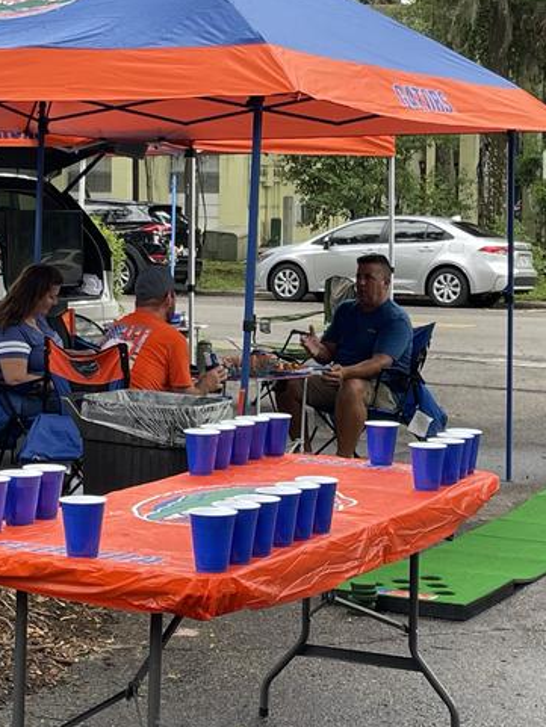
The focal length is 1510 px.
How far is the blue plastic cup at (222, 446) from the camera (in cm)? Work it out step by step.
Opposite edges: (218, 423), (227, 467)
Real span ≈ 15.3 cm
Apparent span = √((227 − 218)² + (467 − 423)²) = 45 px
Distance from the camera = focal length × real span / apparent span = 1510 × 15.3 / 45 = 513.4 cm
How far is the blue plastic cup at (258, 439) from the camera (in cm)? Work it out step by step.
Opposite edges: (262, 414), (256, 459)
Real span ≈ 15.9 cm
Apparent span = √((262 − 256)² + (459 − 414)²) = 45 px
Distance from the camera = focal length × real span / apparent span = 1510 × 15.9 / 45 = 533.5 cm
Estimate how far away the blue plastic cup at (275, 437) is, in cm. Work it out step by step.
Opposite edges: (276, 412), (279, 456)
Real span ≈ 15.6 cm
Apparent span = √((279 − 276)² + (456 − 412)²) = 44 px
Distance from the camera = focal length × real span / apparent span = 1510 × 15.6 / 44 = 535.4 cm
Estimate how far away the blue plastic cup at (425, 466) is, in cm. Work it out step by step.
Opposite edges: (427, 441), (427, 491)
Real span ≈ 16.0 cm
Apparent span = 491 − 441 = 50 px
Distance from the camera = focal length × real span / apparent span = 1510 × 16.0 / 50 = 483.2 cm
